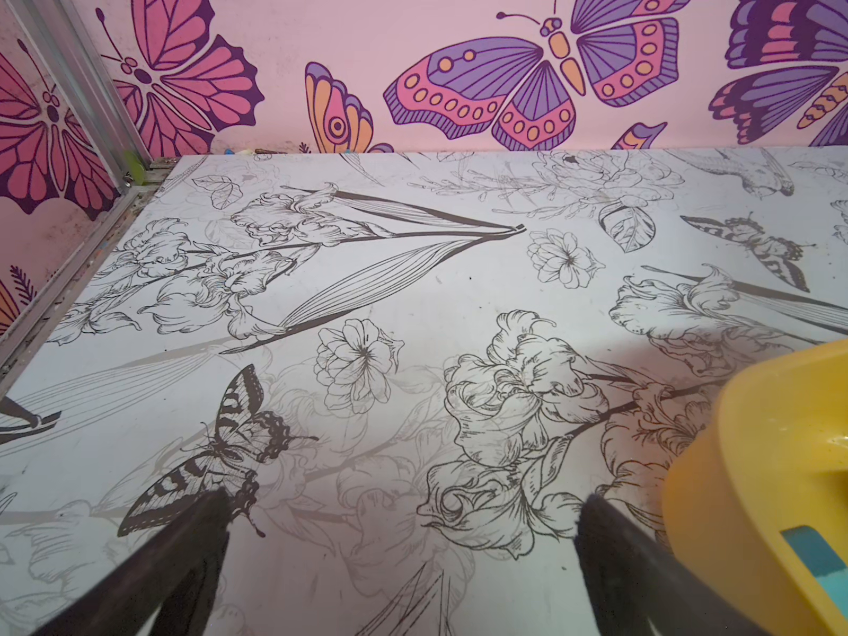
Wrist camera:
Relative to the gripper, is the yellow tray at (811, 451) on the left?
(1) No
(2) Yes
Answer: (1)
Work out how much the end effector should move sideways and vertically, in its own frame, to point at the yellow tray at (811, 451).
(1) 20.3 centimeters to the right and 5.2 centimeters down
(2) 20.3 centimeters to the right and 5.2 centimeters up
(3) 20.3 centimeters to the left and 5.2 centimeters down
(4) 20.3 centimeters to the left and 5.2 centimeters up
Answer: (1)
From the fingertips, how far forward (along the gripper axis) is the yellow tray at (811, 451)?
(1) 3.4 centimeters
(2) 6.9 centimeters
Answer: (2)
